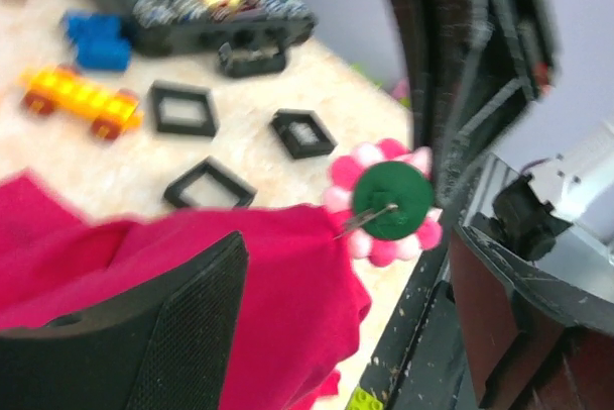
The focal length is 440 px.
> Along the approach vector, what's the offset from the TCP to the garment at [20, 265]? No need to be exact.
3 in
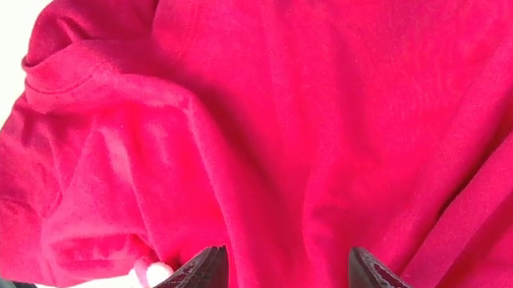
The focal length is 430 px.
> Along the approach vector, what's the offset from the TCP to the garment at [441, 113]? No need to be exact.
3 in
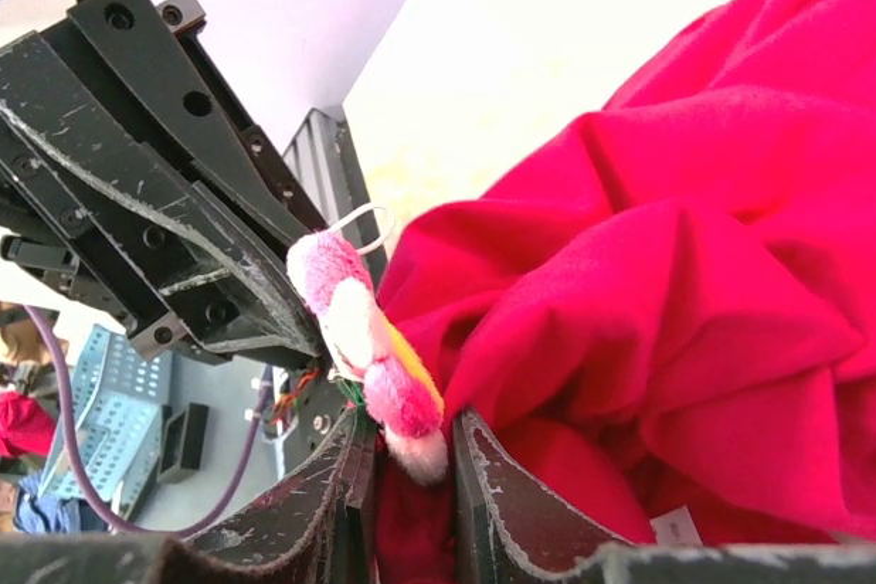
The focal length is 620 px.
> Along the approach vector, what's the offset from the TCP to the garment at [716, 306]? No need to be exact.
1 in
